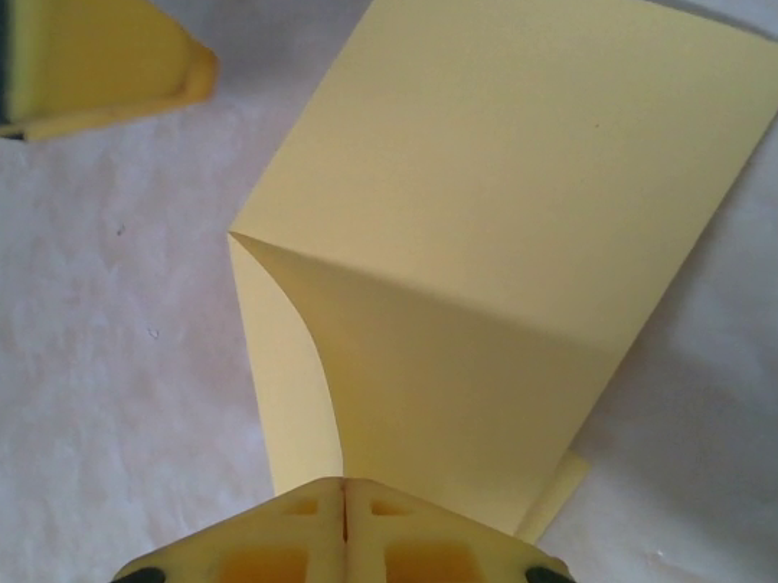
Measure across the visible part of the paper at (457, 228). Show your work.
Physical size ≈ 10.0 cm
Endpoints: (288, 136), (640, 327)
Size in pixels = √((640 - 288)² + (327 - 136)²) = 400 px
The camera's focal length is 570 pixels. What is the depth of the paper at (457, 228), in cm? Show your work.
Depth = focal length × physical size / size in pixels = 570 × 10.0 / 400 = 14.2 cm
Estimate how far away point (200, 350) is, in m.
0.218
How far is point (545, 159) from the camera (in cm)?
13.7
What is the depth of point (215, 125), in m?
0.234
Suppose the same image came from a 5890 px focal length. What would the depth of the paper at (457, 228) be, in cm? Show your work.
Depth = focal length × physical size / size in pixels = 5890 × 10.0 / 400 = 147.2 cm
